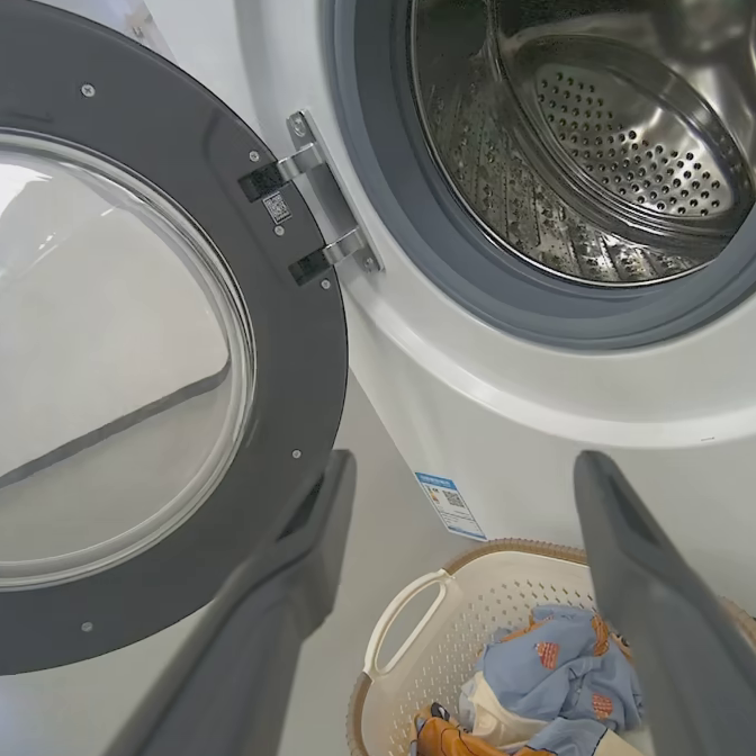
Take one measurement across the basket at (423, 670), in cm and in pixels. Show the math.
Real span ≈ 21.7 cm
Edges: (348, 743), (554, 545)
Span in pixels = √((554 − 348)² + (743 − 545)²) = 286 px
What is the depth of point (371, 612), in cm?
66.7
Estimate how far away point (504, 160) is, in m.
0.63
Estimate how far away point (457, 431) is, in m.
0.55
